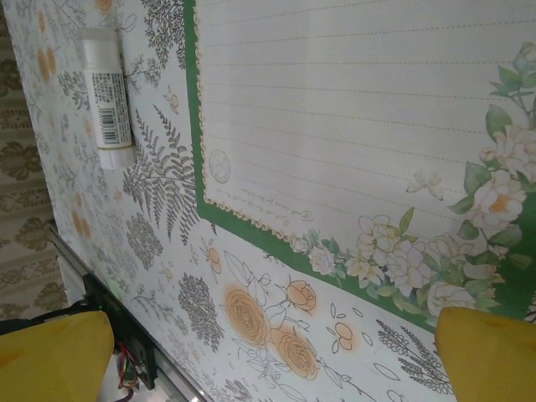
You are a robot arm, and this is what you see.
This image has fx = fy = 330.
how much up/down does the arm need to go, in the gripper's frame, to face the glue stick @ (x=107, y=97) straight on
[A] up: 4.1 cm [B] down: 4.1 cm
Answer: A
Do you know how far the fingertips are from the letter @ (x=352, y=126)?
[A] 15.9 cm [B] 23.4 cm [C] 10.8 cm [D] 7.4 cm
Answer: D
Does the end effector need a leftward or rightward shift to align with the glue stick @ (x=107, y=97)?
[A] left [B] right
Answer: A
